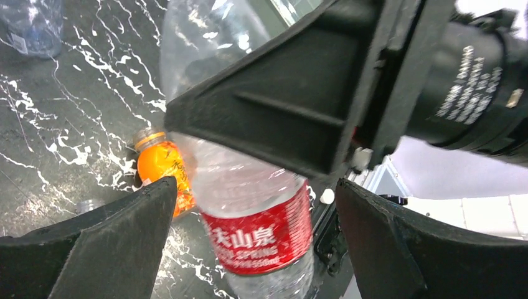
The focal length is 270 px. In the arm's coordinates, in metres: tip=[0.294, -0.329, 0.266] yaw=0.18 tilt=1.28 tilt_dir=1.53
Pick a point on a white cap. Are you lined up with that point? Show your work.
White cap: pixel (327, 197)
Going straight down, the gripper lands at: (254, 184)
Offset right in the picture ≈ 0.363 m
Offset up in the picture ≈ 0.062 m, ignoring height (the point only appears below the landing spot because of the viewpoint)
Picture right, in the arm's axes = (cos(yaw), sin(yaw)) = (cos(0.18), sin(0.18)) = (0.984, 0.179)
Picture up, in the arm's axes = (-sin(yaw), cos(yaw)) = (-0.179, 0.984)
Move = offset right * picture right + offset up * picture up = 0.363 * (0.984, 0.179) + 0.062 * (-0.179, 0.984) = (0.346, 0.126) m
Goal = tip + move = (0.294, -0.329) + (0.346, 0.126) = (0.640, -0.203) m
Length of the move = sqrt(0.346^2 + 0.126^2) = 0.368 m
Lined up (within 0.02 m)? 0.368 >= 0.02, so no
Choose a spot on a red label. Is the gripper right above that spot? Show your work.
Red label: pixel (259, 241)
Going straight down, the gripper lands at: (254, 184)
Offset right in the picture ≈ 0.012 m
Offset up in the picture ≈ -0.030 m
Picture right, in the arm's axes = (cos(yaw), sin(yaw)) = (cos(0.18), sin(0.18)) = (0.984, 0.179)
Picture up, in the arm's axes = (-sin(yaw), cos(yaw)) = (-0.179, 0.984)
Move = offset right * picture right + offset up * picture up = 0.012 * (0.984, 0.179) + (-0.030) * (-0.179, 0.984) = (0.017, -0.027) m
Goal = tip + move = (0.294, -0.329) + (0.017, -0.027) = (0.311, -0.356) m
Length of the move = sqrt(0.017^2 + (-0.027)^2) = 0.032 m
Lined up (within 0.02 m)? 0.032 >= 0.02, so no
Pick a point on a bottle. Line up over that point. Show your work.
Bottle: pixel (160, 160)
Going straight down, the gripper lands at: (254, 184)
Offset right in the picture ≈ 0.001 m
Offset up in the picture ≈ 0.063 m
Picture right, in the arm's axes = (cos(yaw), sin(yaw)) = (cos(0.18), sin(0.18)) = (0.984, 0.179)
Picture up, in the arm's axes = (-sin(yaw), cos(yaw)) = (-0.179, 0.984)
Move = offset right * picture right + offset up * picture up = 0.001 * (0.984, 0.179) + 0.063 * (-0.179, 0.984) = (-0.010, 0.062) m
Goal = tip + move = (0.294, -0.329) + (-0.010, 0.062) = (0.284, -0.267) m
Length of the move = sqrt((-0.010)^2 + 0.062^2) = 0.063 m
Lined up to begin with (within 0.02 m)? 0.063 >= 0.02, so no
